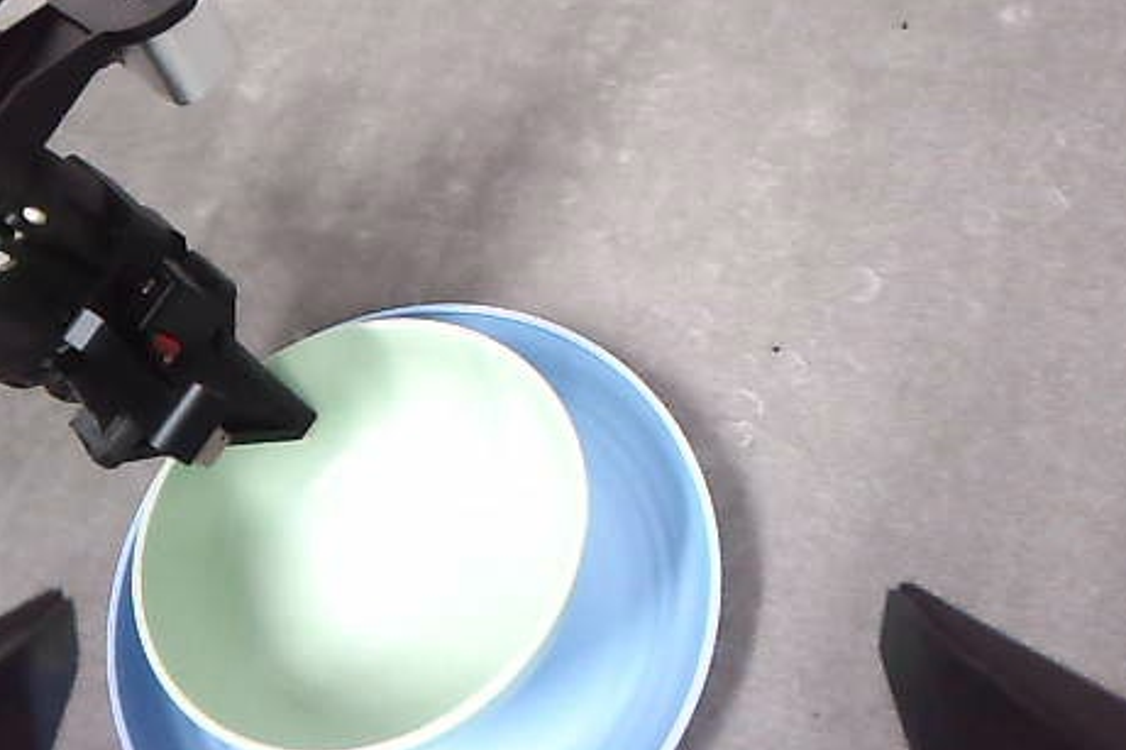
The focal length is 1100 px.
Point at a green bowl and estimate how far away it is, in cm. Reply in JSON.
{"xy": [348, 587], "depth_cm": 36.1}
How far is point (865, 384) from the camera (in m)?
0.376
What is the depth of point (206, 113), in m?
0.517
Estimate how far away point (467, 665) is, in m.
0.334
